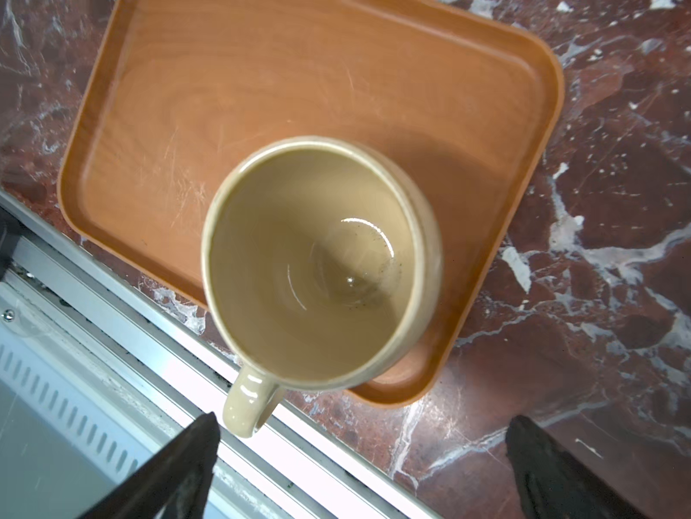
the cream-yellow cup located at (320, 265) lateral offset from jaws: Left: 0.022 m.
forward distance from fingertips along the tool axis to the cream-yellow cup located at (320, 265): 0.103 m.
